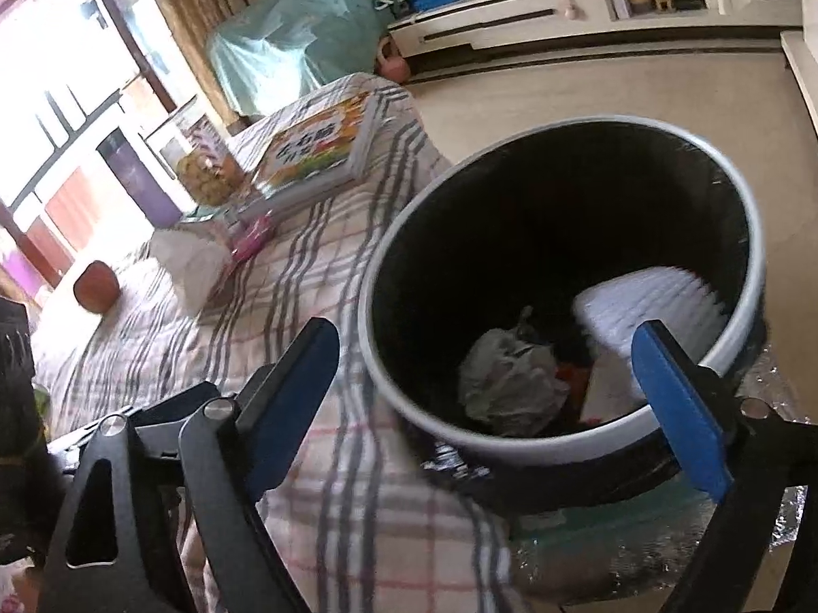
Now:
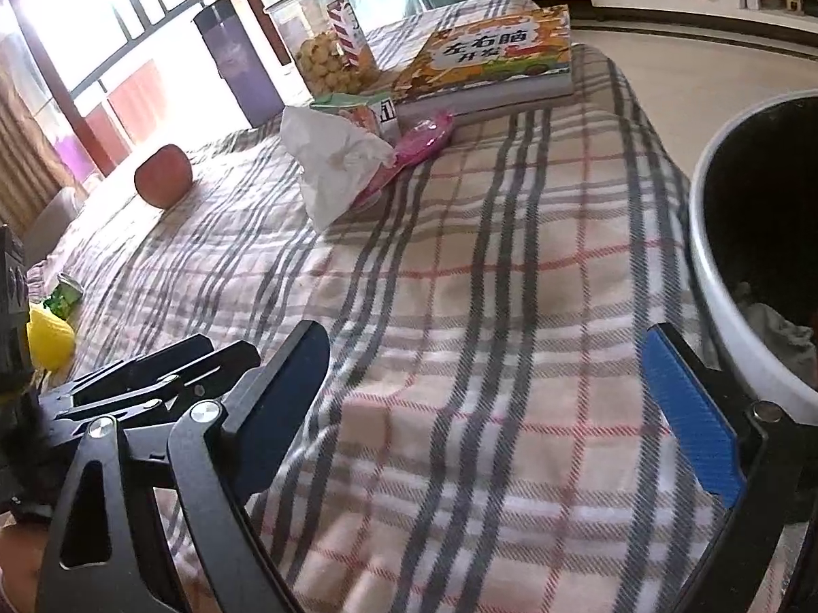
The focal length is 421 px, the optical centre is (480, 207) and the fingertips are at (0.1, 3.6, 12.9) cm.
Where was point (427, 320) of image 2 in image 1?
[245, 371]
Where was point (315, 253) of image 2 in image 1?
[190, 335]
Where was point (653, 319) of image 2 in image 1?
[341, 354]
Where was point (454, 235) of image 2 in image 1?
[258, 310]
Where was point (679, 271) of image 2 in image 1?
[357, 320]
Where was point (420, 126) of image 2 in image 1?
[251, 227]
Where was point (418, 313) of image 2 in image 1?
[241, 367]
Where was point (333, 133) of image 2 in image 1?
[184, 248]
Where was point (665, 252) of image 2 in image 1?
[353, 307]
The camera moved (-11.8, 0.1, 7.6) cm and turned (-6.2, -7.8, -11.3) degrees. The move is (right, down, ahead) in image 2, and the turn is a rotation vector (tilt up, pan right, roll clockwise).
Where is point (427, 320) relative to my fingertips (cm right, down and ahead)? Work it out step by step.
Same point in image 1: (245, 371)
Lens distortion: too large to triangulate
Depth ~ 18.9 cm
Right of the camera ~ -2.5 cm
Down from the camera ~ 5.2 cm
From the fingertips = (right, down, depth) - fingertips = (-2.5, 5.2, 18.9) - (0.1, 3.6, 12.9) = (-2.6, 1.6, 6.0) cm
If I closed now, would that point be between the fingertips? no
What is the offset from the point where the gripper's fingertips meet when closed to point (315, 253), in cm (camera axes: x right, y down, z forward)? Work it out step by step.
Same point in image 1: (190, 335)
Lens distortion: too large to triangulate
Depth ~ 25.5 cm
Right of the camera ~ -10.6 cm
Down from the camera ~ 2.9 cm
From the fingertips = (right, down, depth) - fingertips = (-10.6, 2.9, 25.5) - (0.1, 3.6, 12.9) = (-10.7, -0.7, 12.6) cm
If I closed now, would that point be between the fingertips? no
